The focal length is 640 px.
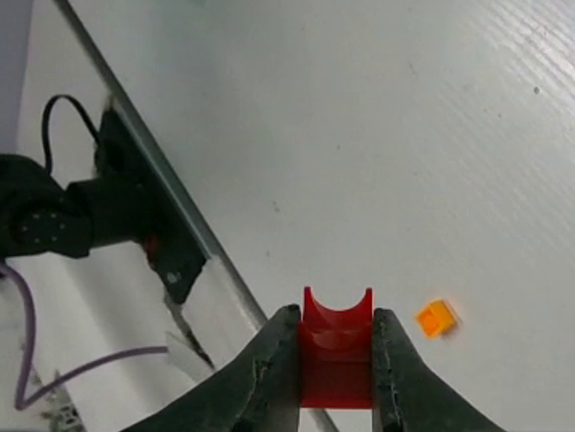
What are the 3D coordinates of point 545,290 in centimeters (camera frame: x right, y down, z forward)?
(12.7, 3.7, 29.9)

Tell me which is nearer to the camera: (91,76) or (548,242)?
(548,242)

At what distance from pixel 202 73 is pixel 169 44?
0.05 meters

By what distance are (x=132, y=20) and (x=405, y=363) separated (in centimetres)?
54.8

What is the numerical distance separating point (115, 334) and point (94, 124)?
253mm

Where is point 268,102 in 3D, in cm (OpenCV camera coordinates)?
(-1.3, -7.9, 45.1)

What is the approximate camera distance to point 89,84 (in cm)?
67.4

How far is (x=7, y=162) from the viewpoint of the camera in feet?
1.77

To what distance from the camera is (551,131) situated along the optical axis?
28.2 cm

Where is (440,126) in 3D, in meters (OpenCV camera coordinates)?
(0.082, -0.048, 0.334)

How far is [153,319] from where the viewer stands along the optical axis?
67.9 centimetres

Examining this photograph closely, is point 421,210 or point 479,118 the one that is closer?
point 479,118

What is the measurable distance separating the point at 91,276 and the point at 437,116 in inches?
22.94

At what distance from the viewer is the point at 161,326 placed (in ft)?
2.19

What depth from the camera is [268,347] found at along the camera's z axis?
0.370 ft

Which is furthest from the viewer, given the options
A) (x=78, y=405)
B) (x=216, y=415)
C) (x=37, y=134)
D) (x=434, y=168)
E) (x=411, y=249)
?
(x=78, y=405)

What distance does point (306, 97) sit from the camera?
417 mm

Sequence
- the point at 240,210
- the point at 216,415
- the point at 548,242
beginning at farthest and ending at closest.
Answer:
the point at 240,210 > the point at 548,242 > the point at 216,415

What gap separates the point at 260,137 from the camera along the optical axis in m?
0.47

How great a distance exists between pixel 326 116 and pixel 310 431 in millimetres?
327

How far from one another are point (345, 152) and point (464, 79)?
101mm

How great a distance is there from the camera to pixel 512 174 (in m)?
0.30
